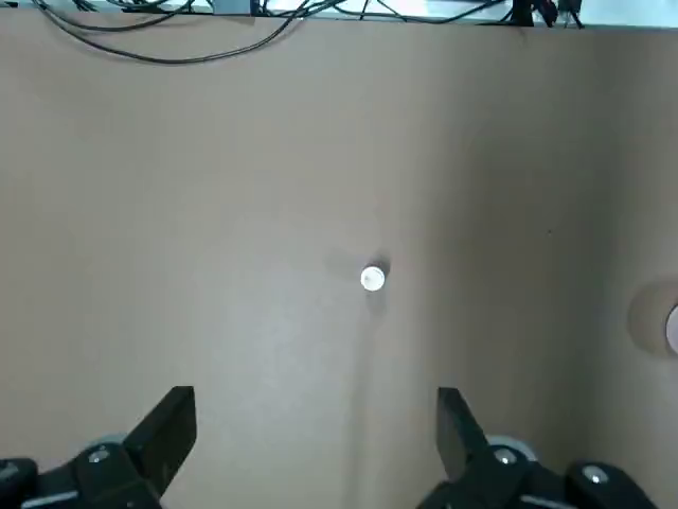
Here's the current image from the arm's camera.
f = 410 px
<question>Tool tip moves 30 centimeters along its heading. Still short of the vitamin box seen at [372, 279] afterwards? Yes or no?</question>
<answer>Yes.</answer>
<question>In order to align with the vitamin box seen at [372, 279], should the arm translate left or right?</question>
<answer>Right.</answer>
